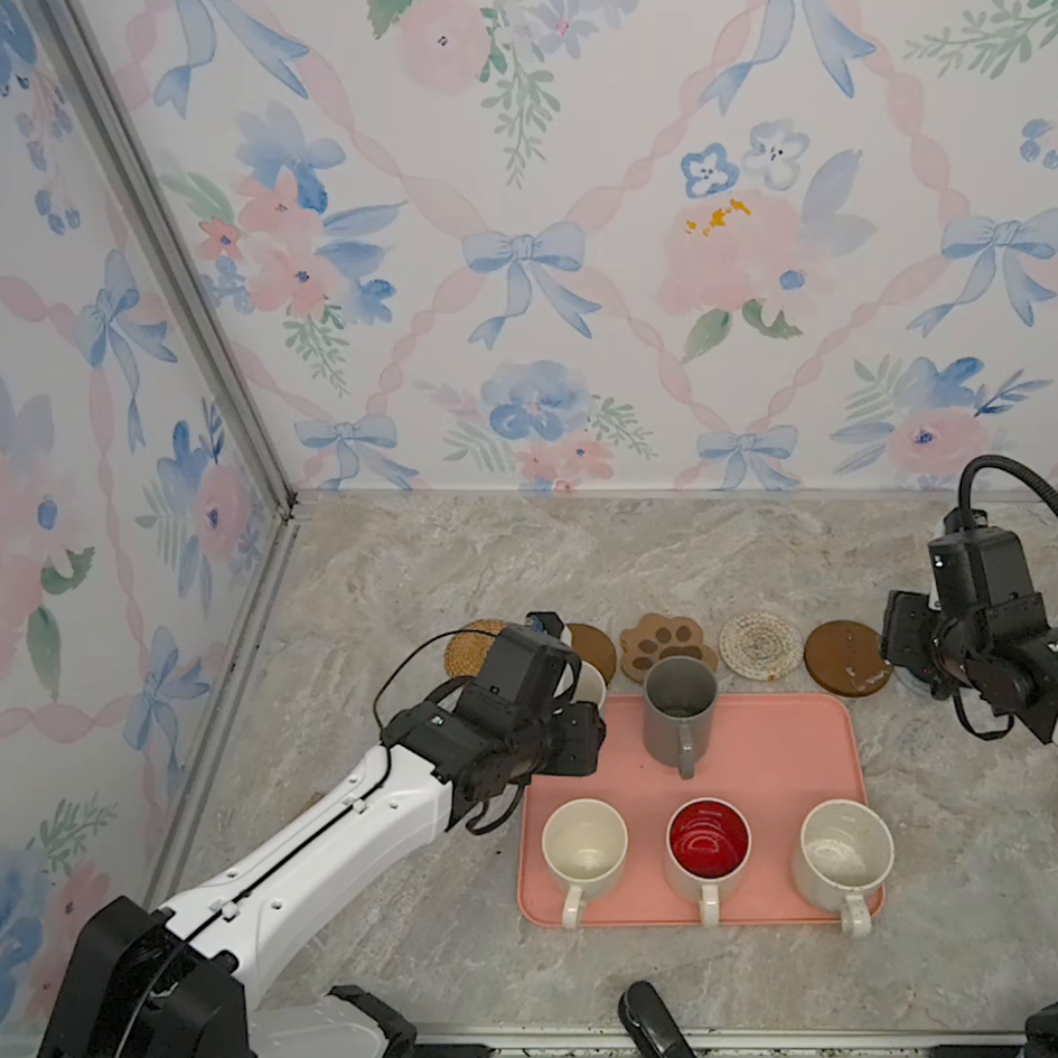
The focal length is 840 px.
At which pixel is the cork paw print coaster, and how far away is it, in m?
(645, 644), 1.063 m
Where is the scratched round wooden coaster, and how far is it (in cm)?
(844, 656), 105.0 cm
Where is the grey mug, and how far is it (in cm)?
(681, 692), 90.9 cm
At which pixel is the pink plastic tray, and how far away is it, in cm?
(775, 759), 95.9 cm
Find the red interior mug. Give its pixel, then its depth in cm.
(710, 840), 88.3 cm
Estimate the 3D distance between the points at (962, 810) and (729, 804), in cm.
28.7
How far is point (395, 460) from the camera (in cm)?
122.0
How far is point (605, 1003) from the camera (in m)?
0.804
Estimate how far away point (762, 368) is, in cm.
109.8
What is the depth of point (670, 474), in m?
1.238
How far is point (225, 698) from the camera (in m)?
1.067
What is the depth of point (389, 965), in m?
0.827
